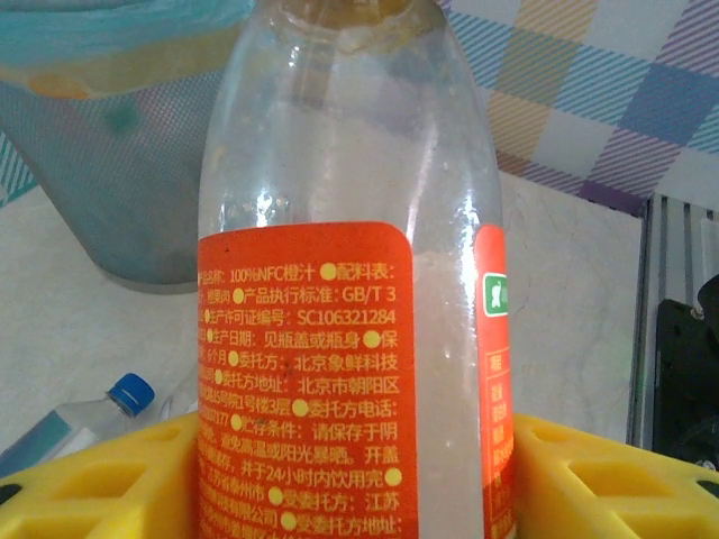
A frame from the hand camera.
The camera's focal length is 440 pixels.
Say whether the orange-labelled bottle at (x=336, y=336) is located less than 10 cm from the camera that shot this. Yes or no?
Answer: yes
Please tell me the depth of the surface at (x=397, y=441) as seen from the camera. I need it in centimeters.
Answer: Estimated at 6.2 cm.
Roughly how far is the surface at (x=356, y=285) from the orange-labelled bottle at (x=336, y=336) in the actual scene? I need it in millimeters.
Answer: Just about 8 mm.
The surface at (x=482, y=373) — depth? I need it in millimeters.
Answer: Approximately 68 mm.
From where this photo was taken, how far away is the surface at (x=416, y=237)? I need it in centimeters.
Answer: About 6.7 cm from the camera.
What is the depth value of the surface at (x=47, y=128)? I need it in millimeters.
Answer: It's 291 mm away.
